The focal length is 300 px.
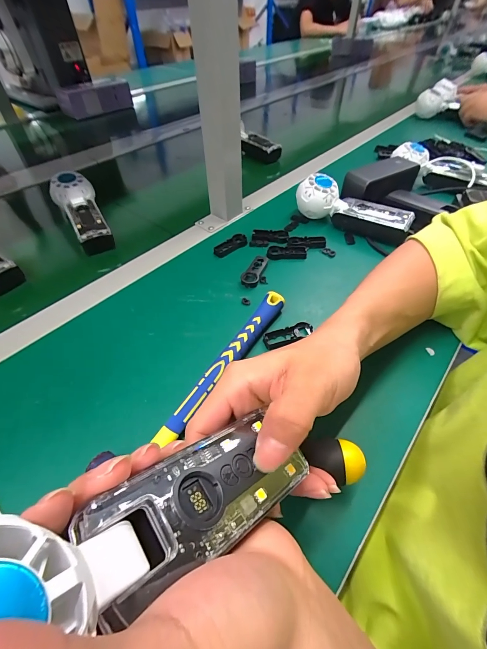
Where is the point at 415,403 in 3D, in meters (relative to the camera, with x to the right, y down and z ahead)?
(0.160, 0.074, 0.278)

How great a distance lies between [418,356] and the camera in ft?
1.019

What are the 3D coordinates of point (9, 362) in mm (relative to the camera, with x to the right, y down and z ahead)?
(-232, 38, 298)

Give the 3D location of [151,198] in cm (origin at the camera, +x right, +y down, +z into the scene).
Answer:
(-34.8, -47.6, 113.3)

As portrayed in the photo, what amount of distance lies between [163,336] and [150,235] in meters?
1.128

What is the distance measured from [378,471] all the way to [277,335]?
0.153 meters

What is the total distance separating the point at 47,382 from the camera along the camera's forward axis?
286 millimetres

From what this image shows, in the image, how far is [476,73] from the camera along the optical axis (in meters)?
1.091

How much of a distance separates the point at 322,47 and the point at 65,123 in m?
1.598

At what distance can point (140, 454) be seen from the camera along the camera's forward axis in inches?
4.95

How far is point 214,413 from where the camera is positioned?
0.550 feet

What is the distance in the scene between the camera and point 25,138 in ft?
2.647

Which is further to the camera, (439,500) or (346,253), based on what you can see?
(346,253)

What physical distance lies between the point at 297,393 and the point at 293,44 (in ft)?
6.813

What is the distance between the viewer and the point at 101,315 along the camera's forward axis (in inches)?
13.53

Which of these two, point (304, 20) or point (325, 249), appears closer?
point (325, 249)

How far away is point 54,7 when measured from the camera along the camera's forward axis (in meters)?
0.789

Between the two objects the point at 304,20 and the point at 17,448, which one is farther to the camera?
the point at 304,20

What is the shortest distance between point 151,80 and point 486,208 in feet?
5.115

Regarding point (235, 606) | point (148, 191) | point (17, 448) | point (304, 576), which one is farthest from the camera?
point (148, 191)

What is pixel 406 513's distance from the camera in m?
0.299

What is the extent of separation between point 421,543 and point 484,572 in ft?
0.191

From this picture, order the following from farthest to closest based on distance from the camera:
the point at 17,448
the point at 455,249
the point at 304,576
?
the point at 455,249, the point at 17,448, the point at 304,576
